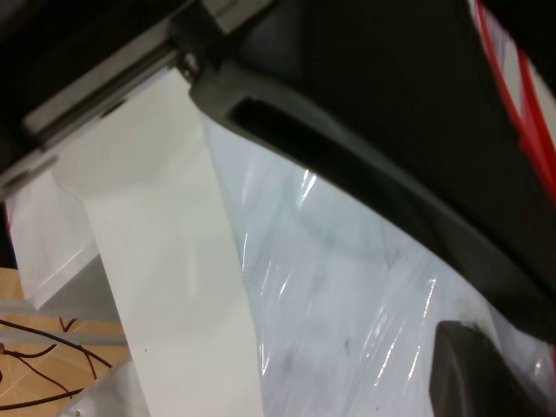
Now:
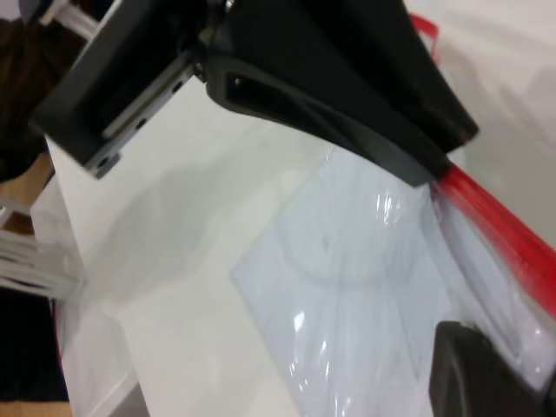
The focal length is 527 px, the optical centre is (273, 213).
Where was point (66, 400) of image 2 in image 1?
[15, 267]
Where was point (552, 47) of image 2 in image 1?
out of view
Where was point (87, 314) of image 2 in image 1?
[39, 183]
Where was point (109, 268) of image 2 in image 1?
[73, 139]
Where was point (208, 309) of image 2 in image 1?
[190, 200]
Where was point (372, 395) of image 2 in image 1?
[380, 317]
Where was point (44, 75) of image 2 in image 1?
out of view
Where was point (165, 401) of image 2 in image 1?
[135, 293]
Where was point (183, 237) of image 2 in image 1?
[165, 113]
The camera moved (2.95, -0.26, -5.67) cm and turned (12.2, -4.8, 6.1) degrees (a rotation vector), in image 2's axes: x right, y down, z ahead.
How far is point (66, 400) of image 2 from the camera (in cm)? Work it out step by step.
Same point in image 1: (15, 267)
Lens distortion: small
Corrected for the turn = (15, 267) rotated by (-12.2, 4.8, -6.1) degrees = (70, 406)
Parallax in y = 406 − 400 = 6 px, too small to triangulate
Estimated depth ≈ 120.1 cm
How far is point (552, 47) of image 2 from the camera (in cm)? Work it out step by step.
Same point in image 1: out of view, so can't triangulate
Estimated depth ≈ 30.4 cm
